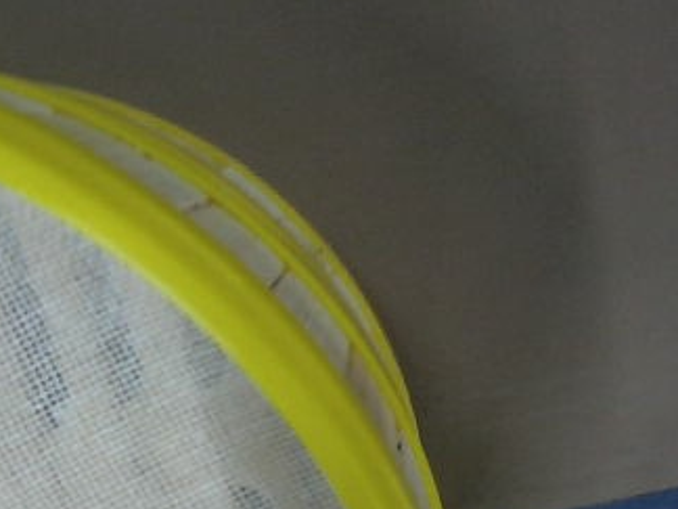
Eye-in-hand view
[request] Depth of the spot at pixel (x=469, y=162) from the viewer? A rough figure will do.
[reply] roughly 25 centimeters
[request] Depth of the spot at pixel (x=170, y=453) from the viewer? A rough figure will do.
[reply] roughly 16 centimeters
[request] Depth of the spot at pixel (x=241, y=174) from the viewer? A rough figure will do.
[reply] roughly 24 centimeters
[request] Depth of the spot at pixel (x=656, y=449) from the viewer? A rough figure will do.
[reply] roughly 25 centimeters
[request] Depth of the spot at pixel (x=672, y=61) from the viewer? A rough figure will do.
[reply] roughly 24 centimeters
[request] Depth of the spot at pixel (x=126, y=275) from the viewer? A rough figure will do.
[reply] roughly 16 centimeters
